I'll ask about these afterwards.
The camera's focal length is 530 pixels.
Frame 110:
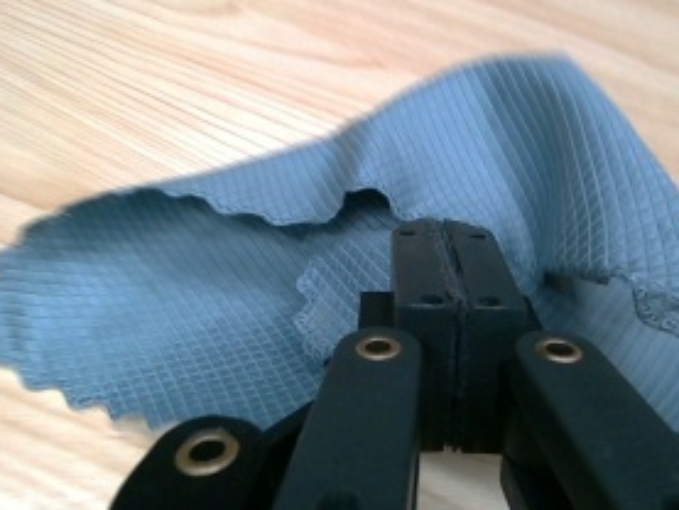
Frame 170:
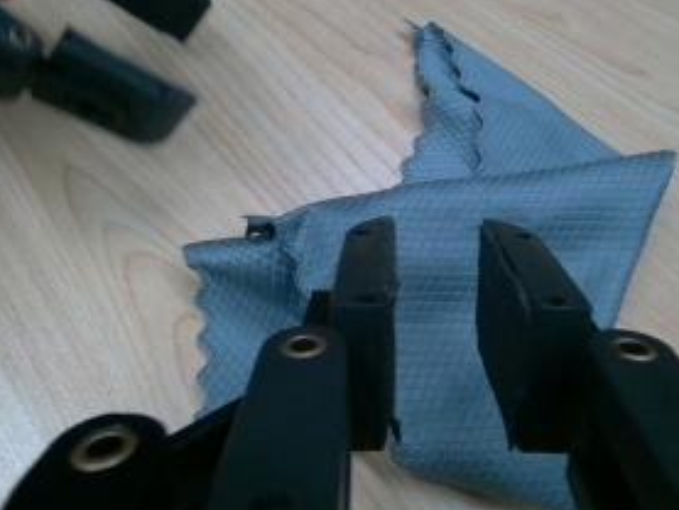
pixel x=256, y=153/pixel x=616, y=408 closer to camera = Pixel x=616, y=408
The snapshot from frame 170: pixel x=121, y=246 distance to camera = 0.18 m
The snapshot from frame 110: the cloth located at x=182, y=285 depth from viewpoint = 0.15 m
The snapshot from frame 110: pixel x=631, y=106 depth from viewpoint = 0.19 m
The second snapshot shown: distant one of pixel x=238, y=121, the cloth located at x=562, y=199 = Pixel x=238, y=121
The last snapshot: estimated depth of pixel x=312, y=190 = 0.20 m
